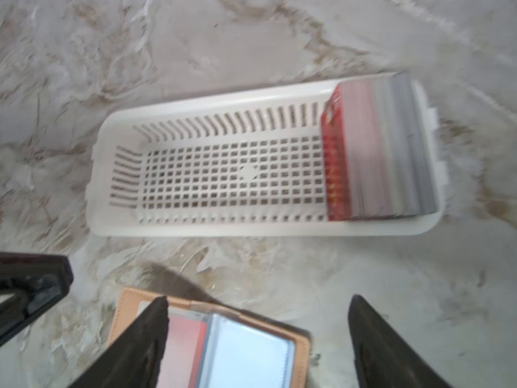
Determine whether the gripper is lined up with the white slotted plastic basket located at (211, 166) to a tolerance of 0.9 inches.
=> No.
What distance is the white slotted plastic basket from the camera at? Answer in inches. Roughly is fine.
=> 9 inches from the camera.
